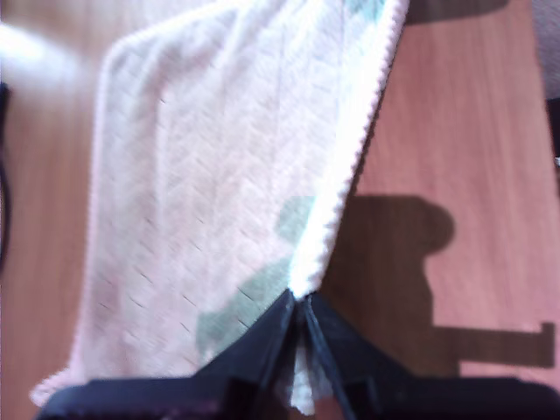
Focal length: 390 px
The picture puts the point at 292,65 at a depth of 26.0 cm.
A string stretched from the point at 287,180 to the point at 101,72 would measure 20.9 cm.
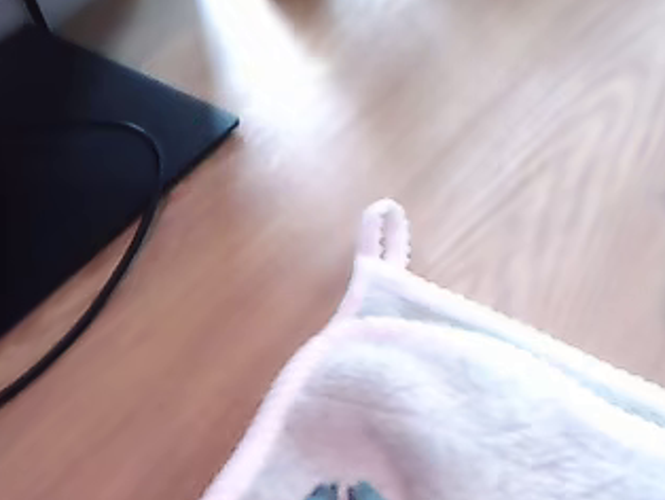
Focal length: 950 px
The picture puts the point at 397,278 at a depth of 39.3 cm.
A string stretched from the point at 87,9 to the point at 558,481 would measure 40.2 cm.
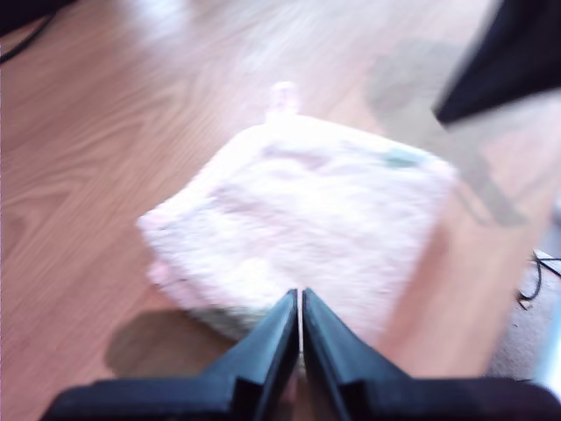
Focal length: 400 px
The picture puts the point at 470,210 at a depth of 27.5 cm.
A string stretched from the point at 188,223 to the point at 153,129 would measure 10.2 cm.
